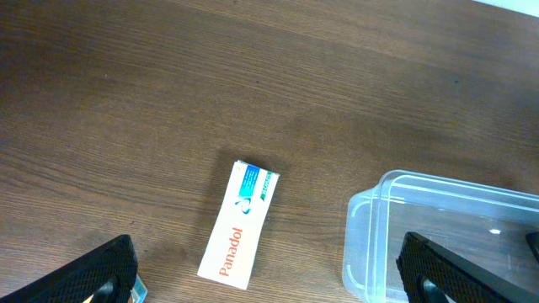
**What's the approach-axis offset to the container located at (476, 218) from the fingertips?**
8.2 in

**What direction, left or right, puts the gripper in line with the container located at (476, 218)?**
right

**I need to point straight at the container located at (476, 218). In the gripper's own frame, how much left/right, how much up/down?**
right 10.5 in; down 6.3 in

